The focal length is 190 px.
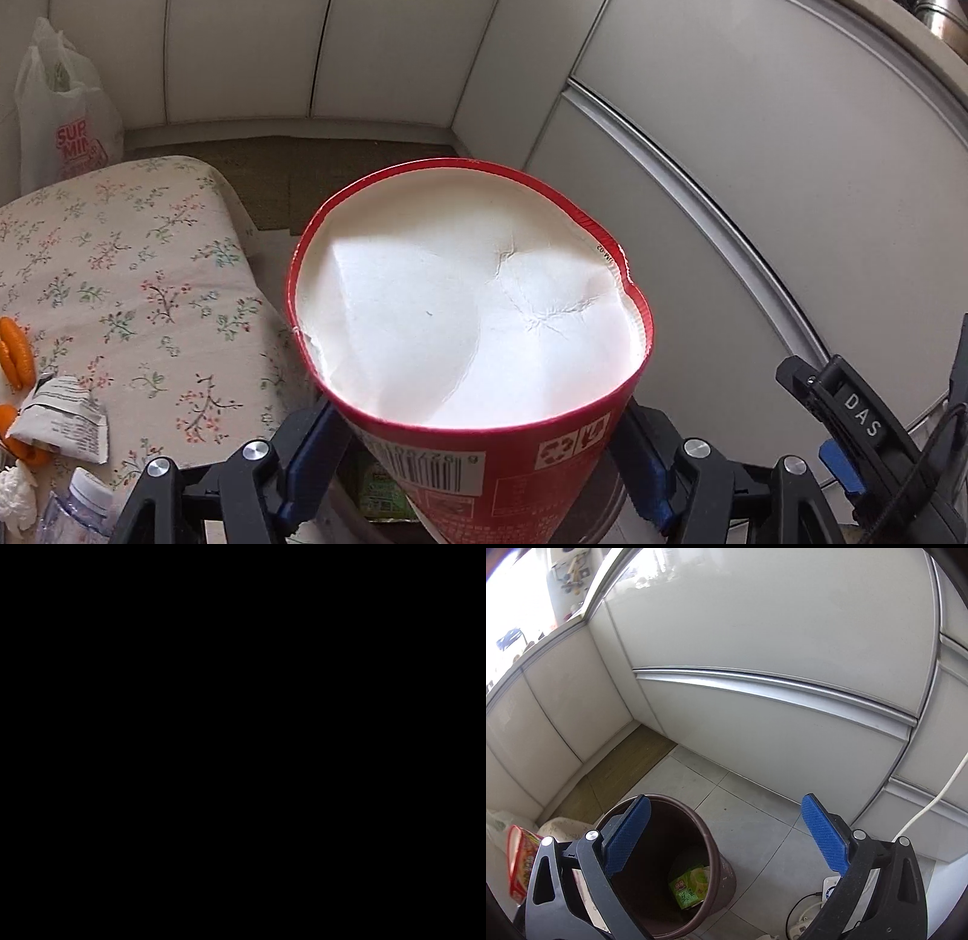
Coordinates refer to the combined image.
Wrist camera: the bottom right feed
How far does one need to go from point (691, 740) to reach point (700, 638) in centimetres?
36.8

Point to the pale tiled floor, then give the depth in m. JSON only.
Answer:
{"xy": [757, 819], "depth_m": 0.516}

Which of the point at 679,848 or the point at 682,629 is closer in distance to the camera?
the point at 682,629

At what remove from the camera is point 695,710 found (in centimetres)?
45.3

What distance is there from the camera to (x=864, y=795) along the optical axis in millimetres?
255

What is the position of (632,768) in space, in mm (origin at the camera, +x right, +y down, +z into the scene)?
(-458, 117, 804)

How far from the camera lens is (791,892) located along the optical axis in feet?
1.112

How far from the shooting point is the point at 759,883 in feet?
1.238

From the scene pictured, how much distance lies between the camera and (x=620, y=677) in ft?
2.268

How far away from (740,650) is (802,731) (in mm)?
156

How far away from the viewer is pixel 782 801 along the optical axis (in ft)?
1.756

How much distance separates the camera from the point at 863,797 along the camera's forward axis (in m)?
0.262

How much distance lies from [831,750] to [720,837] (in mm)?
402

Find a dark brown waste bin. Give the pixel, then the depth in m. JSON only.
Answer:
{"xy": [666, 867], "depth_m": 0.419}

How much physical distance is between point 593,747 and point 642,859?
0.773 metres

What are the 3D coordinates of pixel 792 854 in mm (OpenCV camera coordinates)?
(174, 293, 415)

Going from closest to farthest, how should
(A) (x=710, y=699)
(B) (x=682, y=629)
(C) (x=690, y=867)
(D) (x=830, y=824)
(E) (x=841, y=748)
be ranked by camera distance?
(D) (x=830, y=824) < (E) (x=841, y=748) < (B) (x=682, y=629) < (A) (x=710, y=699) < (C) (x=690, y=867)

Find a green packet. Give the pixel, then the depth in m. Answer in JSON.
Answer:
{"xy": [691, 885], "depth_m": 0.375}

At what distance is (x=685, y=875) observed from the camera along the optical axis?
0.398 m
